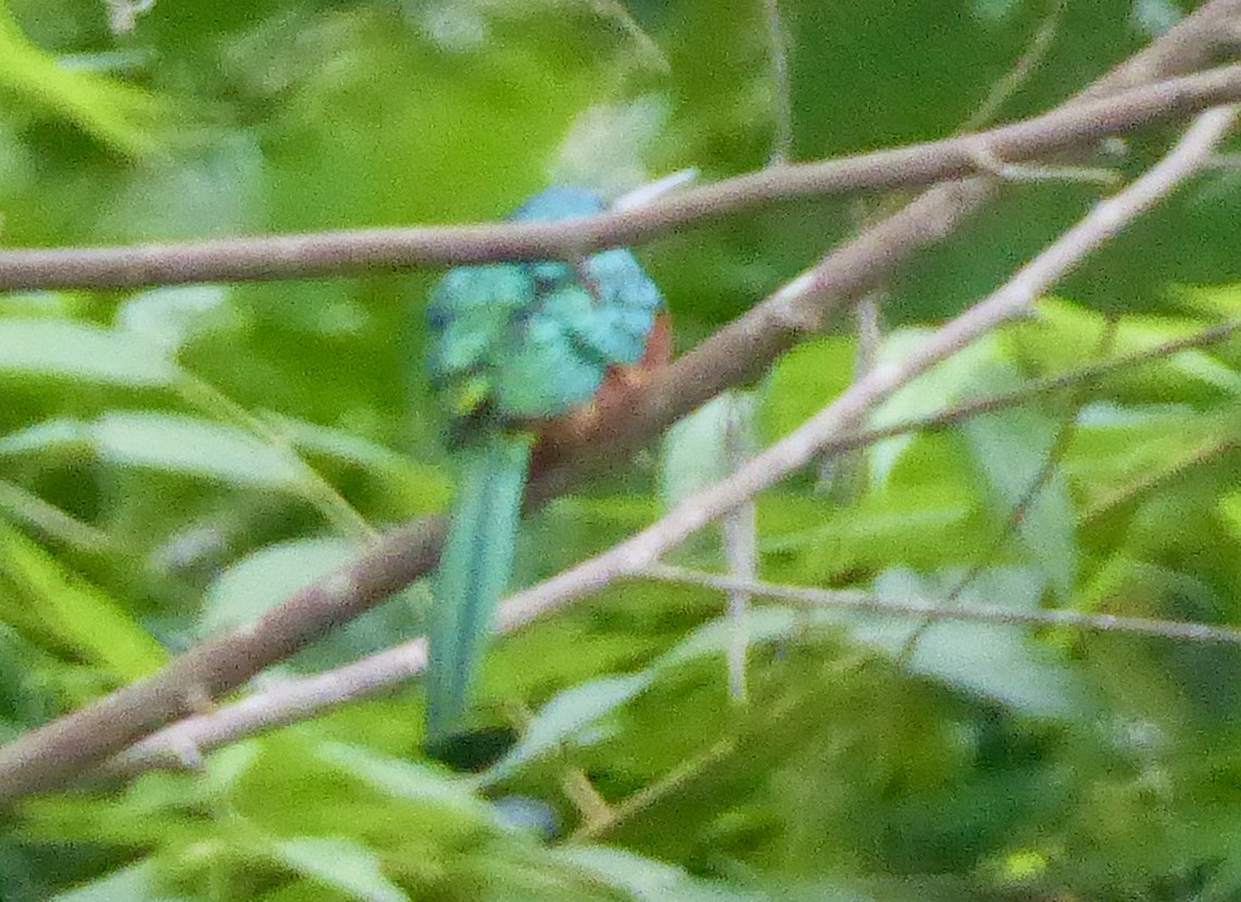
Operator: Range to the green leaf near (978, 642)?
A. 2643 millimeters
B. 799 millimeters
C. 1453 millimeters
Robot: B
